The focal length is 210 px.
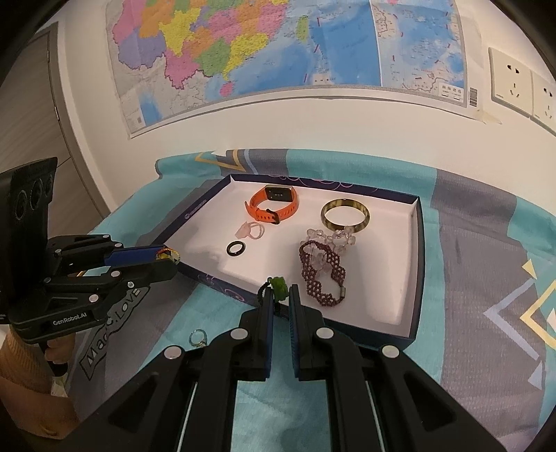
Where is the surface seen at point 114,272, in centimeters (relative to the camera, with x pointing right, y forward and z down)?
(-11.5, 11.4, 2.2)

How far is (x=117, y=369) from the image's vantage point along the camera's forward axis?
0.147m

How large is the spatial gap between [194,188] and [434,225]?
1.399 ft

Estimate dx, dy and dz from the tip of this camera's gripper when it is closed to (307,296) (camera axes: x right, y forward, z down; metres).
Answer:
(0.025, 0.061, 0.015)

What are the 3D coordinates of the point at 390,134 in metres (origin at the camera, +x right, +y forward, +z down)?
(0.168, 0.263, -0.160)

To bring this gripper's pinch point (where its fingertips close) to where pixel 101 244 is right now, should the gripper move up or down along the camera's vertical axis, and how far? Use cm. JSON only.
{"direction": "up", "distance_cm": 3.2}

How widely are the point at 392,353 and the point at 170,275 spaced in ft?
0.507

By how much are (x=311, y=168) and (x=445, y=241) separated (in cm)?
24.1

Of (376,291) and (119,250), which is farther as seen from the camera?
(376,291)

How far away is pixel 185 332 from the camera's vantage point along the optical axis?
180 mm

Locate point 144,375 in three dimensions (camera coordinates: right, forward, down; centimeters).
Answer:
(-4.6, 5.1, 4.6)

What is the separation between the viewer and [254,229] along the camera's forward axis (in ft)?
0.893

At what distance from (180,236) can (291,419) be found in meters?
0.256

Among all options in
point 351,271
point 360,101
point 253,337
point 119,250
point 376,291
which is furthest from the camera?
point 360,101

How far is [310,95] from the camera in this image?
27.9cm

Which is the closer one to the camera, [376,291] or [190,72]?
[376,291]

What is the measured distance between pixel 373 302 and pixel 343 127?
264 mm

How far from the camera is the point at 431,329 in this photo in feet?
0.455

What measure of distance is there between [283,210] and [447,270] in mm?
210

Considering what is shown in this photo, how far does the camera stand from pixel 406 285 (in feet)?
0.578

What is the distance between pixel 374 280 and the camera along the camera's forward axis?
0.189 meters

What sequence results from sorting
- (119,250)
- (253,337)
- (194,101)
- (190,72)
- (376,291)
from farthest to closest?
(194,101)
(190,72)
(376,291)
(119,250)
(253,337)

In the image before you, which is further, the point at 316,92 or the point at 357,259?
the point at 316,92

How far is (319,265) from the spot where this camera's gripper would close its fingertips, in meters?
0.081

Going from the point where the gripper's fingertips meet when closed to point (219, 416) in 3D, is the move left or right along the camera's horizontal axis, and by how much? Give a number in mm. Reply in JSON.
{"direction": "left", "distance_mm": 17}

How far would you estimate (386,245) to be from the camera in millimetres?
216

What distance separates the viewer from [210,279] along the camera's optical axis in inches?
7.59
